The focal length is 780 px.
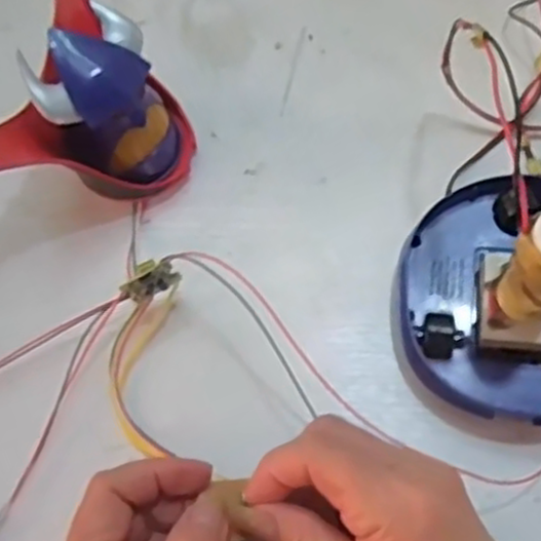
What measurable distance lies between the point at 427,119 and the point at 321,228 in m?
0.085

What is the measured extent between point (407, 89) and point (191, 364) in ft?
0.621

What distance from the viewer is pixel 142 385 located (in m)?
0.356

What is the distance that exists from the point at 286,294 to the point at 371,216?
6.0 centimetres

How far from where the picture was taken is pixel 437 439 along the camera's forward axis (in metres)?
0.341

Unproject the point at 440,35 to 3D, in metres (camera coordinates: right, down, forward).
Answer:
(0.094, -0.129, 0.435)

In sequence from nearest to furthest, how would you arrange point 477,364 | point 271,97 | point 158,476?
point 158,476
point 477,364
point 271,97

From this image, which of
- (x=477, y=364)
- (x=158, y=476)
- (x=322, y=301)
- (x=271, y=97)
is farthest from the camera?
(x=271, y=97)

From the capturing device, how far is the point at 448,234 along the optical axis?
0.364m

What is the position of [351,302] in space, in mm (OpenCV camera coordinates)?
(39, 15, 374)

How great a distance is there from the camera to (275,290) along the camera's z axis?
0.378m

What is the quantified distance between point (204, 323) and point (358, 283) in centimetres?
7.7

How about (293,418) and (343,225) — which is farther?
(343,225)

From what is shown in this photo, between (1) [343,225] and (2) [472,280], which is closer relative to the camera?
(2) [472,280]

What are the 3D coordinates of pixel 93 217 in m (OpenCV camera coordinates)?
(-0.093, -0.028, 0.413)

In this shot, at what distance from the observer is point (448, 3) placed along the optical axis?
1.464 ft

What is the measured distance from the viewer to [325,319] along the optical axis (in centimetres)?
37.0

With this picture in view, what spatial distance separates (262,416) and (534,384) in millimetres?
120

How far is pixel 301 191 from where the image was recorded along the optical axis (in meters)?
0.401

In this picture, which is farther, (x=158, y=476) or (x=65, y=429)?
(x=65, y=429)

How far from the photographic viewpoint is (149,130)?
0.378 m

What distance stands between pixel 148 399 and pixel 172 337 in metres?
0.032

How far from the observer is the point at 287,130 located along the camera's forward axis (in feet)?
1.358
